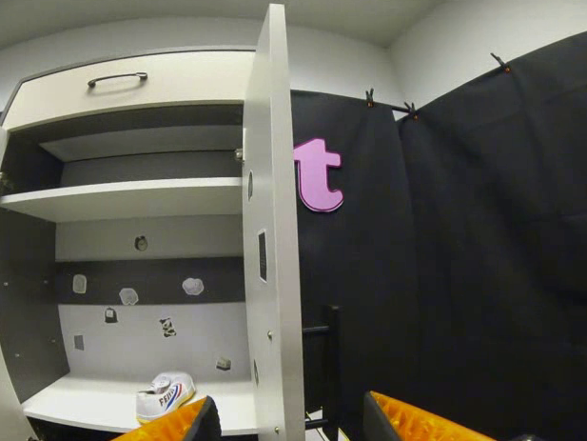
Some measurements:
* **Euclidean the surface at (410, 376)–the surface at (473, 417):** 0.39 m
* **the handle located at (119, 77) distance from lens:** 0.55 m
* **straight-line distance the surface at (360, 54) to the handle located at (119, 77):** 2.06 m
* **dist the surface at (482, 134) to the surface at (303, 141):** 0.70 m
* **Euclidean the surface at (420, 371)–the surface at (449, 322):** 0.26 m
